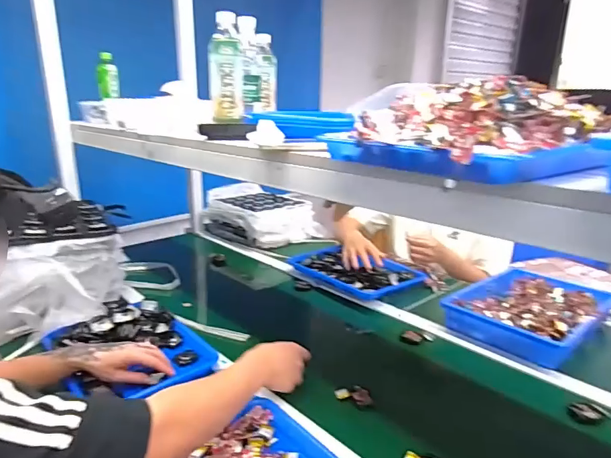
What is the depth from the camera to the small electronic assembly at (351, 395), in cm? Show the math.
Opposite edges: (334, 390), (373, 402)
True size across the view ≈ 6.9 cm
Size in the image = √((373 − 334)² + (402 − 390)²) = 41 px
Focal length ≈ 440 px
Distance = focal length × true size / size in the image = 440 × 6.9 / 41 = 74.0 cm
